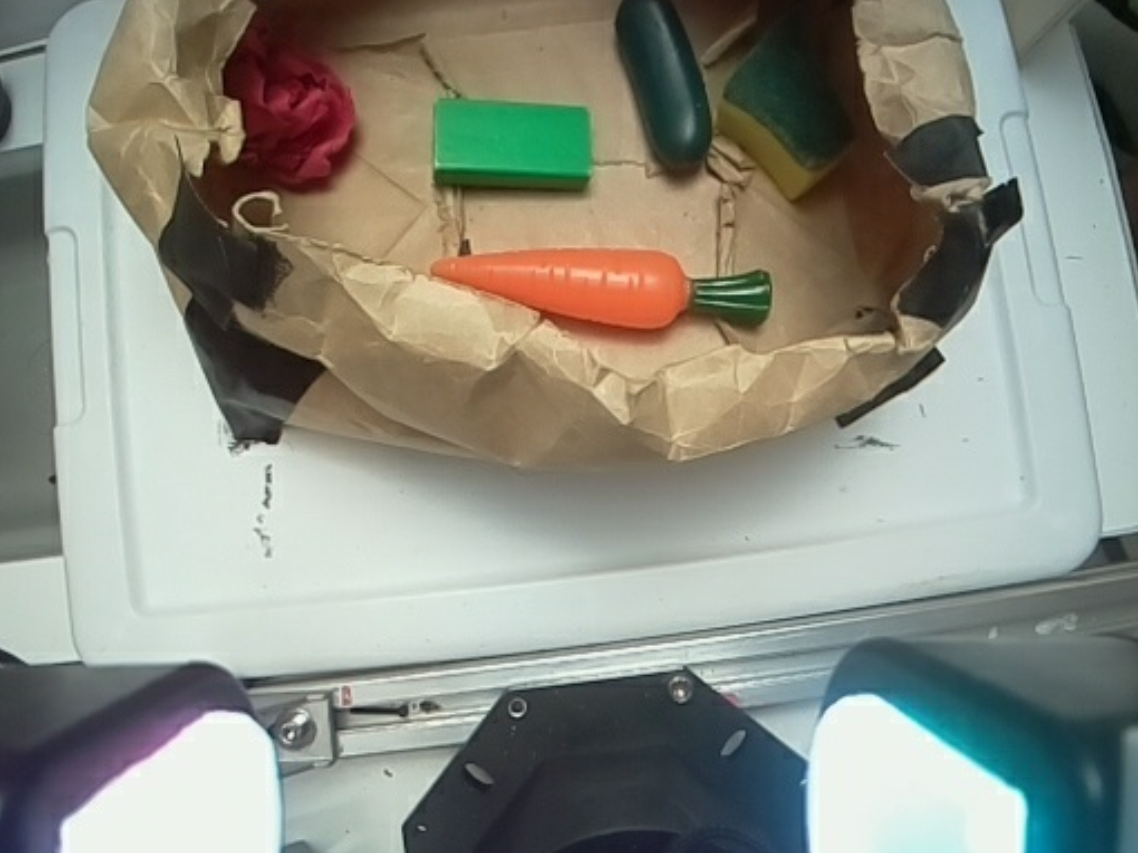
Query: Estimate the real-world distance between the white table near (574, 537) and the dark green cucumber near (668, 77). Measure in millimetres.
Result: The distance from the white table near (574, 537) to the dark green cucumber near (668, 77) is 182 mm.
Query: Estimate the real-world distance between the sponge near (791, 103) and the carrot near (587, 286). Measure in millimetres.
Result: The distance from the sponge near (791, 103) to the carrot near (587, 286) is 102 mm.
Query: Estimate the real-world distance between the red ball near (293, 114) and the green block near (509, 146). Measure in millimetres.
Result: The distance from the red ball near (293, 114) to the green block near (509, 146) is 82 mm.
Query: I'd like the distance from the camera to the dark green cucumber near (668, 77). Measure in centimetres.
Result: The z-distance from the camera to the dark green cucumber near (668, 77) is 28.2 cm.
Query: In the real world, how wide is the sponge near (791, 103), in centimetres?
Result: Measured across, the sponge near (791, 103) comes to 5.3 cm.
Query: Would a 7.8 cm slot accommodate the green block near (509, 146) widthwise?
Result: yes
